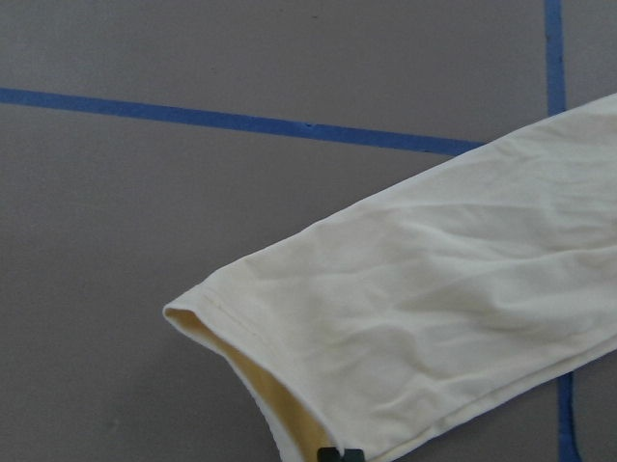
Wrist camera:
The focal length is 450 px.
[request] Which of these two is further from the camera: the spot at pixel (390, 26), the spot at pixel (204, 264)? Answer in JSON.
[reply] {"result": "spot at pixel (390, 26)"}
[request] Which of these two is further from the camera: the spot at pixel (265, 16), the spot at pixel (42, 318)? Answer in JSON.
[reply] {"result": "spot at pixel (265, 16)"}
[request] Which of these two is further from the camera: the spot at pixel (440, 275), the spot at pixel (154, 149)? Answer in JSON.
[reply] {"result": "spot at pixel (154, 149)"}
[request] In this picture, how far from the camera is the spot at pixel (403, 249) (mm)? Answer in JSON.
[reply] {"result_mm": 214}
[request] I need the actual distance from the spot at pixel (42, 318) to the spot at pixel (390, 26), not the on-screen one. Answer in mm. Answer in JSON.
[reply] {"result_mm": 246}
